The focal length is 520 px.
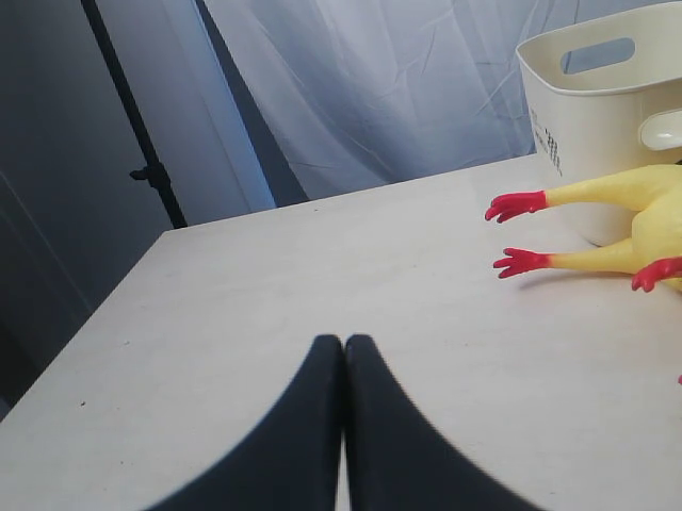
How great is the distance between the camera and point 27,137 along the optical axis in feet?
3.864

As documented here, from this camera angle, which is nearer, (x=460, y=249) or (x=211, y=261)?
(x=460, y=249)

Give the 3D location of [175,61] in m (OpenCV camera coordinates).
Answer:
(-0.314, -0.328, 1.014)

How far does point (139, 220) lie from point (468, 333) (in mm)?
1010

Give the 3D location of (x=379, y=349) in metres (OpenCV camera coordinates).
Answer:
(0.033, 0.095, 0.421)

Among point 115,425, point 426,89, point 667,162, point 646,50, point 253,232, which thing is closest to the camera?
point 667,162

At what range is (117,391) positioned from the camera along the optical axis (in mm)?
473

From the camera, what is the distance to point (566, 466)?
29.6 centimetres

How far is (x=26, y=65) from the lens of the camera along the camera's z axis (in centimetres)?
109.1

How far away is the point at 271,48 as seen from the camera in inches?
33.44

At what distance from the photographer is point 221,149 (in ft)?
3.598

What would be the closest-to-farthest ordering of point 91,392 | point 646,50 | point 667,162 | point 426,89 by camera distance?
point 667,162
point 91,392
point 646,50
point 426,89

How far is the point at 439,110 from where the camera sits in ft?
2.654

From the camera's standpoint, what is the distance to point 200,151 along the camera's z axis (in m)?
1.124

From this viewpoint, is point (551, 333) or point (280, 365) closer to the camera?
point (551, 333)

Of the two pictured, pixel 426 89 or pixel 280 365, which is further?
pixel 426 89

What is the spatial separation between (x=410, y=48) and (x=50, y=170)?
895mm

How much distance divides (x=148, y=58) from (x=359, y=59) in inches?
18.39

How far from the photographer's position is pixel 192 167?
115.8 cm

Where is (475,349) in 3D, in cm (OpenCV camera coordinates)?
(10.2, 8.8, 39.3)

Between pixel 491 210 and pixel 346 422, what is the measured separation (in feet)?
1.108

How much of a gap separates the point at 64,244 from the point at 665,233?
1.318 m

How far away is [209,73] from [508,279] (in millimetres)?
745
